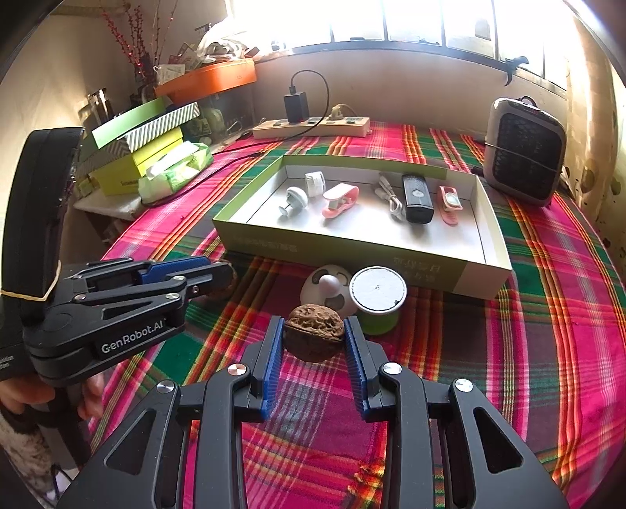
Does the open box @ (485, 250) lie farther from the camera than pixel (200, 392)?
yes
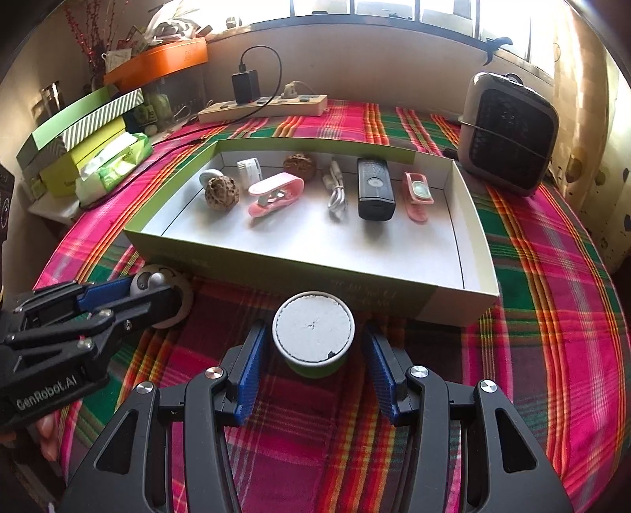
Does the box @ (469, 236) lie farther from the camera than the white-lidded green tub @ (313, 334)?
yes
